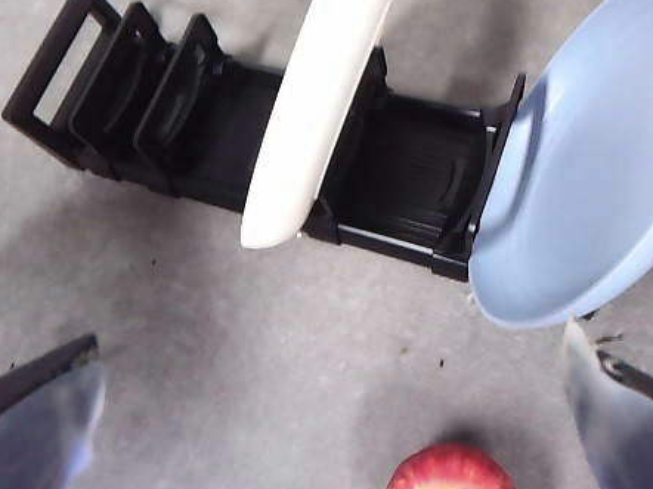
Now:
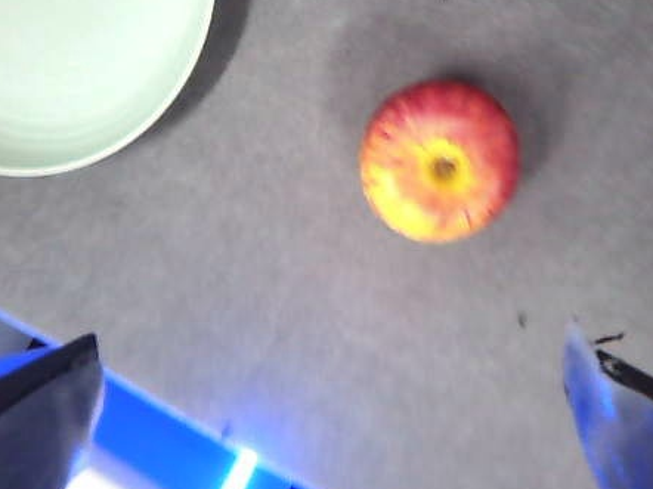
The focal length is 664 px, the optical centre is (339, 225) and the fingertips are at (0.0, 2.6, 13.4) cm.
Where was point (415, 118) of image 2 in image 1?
[422, 485]
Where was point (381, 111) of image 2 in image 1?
[394, 479]
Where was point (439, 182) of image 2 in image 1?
out of view
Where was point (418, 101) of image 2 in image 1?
[422, 469]
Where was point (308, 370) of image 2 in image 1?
out of view
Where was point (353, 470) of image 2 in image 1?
out of view
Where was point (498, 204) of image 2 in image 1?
out of view
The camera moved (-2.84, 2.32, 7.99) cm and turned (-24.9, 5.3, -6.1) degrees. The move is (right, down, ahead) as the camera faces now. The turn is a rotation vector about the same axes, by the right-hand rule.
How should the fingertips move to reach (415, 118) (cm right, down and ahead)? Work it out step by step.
In image 1: (422, 485)
Lens distortion: small
Without the rotation = (422, 485) rotated by (24.9, -5.3, 6.1) degrees = (345, 187)
Parallax in x = 345 − 415 = -70 px
Pixels from centre = 345 − 339 = 6 px
Depth = (focal length × move right − pixels from centre × move ahead) / parallax = (664 × (-2.84) − 6 × 7.99) / (-70) = (-1885.76 − 47.94) / (-70) = -1933.7 / (-70) = 27.6 cm
Right of the camera = (x − centre x) × depth / focal length = (415 − 339) × 27.6 / 664 = 3.2 cm
Down from the camera = (y − centre y) × depth / focal length = (118 − 225) × 27.6 / 664 = -4.4 cm
From the fingertips = (right, down, depth) − fingertips = (3.2, -4.4, 27.6) − (0.0, 2.6, 13.4) = (3.2, -7.0, 14.2) cm
Would closing now pinch that exact spot? no
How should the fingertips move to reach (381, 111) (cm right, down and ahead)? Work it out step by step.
In image 1: (394, 479)
Lens distortion: small
Without the rotation = (394, 479) rotated by (24.9, -5.3, 6.1) degrees = (320, 180)
Parallax in y = 180 − 111 = 69 px
Pixels from centre = 180 − 225 = -45 px
Depth = (focal length × move down − pixels from centre × move ahead) / parallax = (664 × 2.32 − (-45) × 7.99) / 69 = (1540.48 − (-359.55)) / 69 = 1900.03 / 69 = 27.5 cm
Right of the camera = (x − centre x) × depth / focal length = (381 − 339) × 27.5 / 664 = 1.7 cm
Down from the camera = (y − centre y) × depth / focal length = (111 − 225) × 27.5 / 664 = -4.7 cm
From the fingertips = (right, down, depth) − fingertips = (1.7, -4.7, 27.5) − (0.0, 2.6, 13.4) = (1.7, -7.3, 14.1) cm
Would closing now pinch that exact spot? no
